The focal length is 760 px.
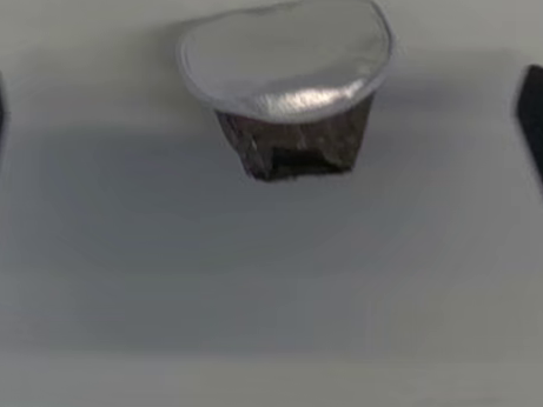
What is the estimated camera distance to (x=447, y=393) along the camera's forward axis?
181mm

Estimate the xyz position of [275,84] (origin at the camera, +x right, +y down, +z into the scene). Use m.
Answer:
(0.000, -0.019, 0.118)

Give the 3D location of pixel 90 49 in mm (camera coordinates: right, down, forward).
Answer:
(-35, -30, 144)

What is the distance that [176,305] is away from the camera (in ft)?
0.556

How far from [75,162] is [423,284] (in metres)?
0.078

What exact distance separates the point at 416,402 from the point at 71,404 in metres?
0.080

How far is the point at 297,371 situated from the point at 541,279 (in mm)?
57

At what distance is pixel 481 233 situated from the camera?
163mm

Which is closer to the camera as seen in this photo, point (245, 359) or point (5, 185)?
point (5, 185)

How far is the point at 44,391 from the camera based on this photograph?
0.179 meters

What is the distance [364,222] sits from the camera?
0.162m

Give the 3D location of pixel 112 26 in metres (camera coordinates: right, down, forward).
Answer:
(-0.031, -0.034, 0.142)

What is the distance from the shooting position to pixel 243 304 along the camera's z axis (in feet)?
0.556

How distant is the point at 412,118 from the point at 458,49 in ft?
0.052

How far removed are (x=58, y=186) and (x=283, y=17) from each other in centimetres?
6.1

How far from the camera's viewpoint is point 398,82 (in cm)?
14.8

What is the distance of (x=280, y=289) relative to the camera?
168 mm

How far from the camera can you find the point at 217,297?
0.554ft

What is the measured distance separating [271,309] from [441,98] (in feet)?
0.192
